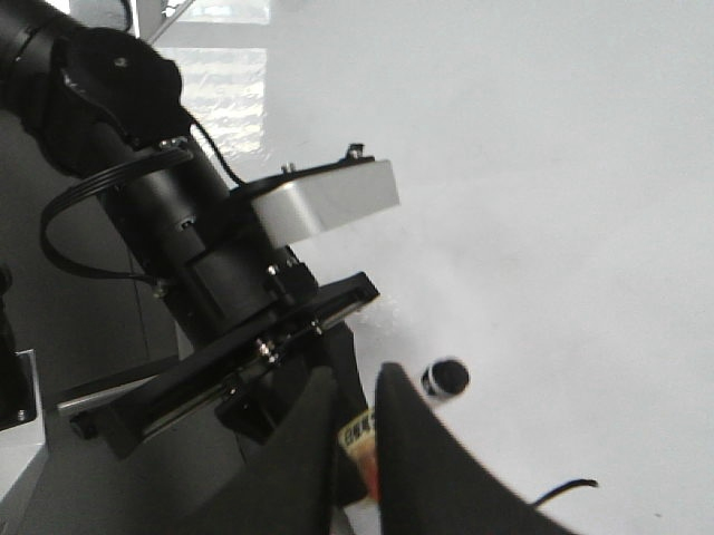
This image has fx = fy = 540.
| closer to camera (the spot at pixel (443, 167) vs the spot at pixel (208, 365)) | spot at pixel (208, 365) |
| camera distance the spot at pixel (393, 202) minus the spot at pixel (260, 488) (m) | 0.158 |
| distance from camera to the spot at pixel (513, 168) (m) | 0.379 |
| the spot at pixel (288, 94) depth from viewpoint (m) | 0.559 |
| sensor-to-spot at pixel (609, 493) distance (m) | 0.269 |
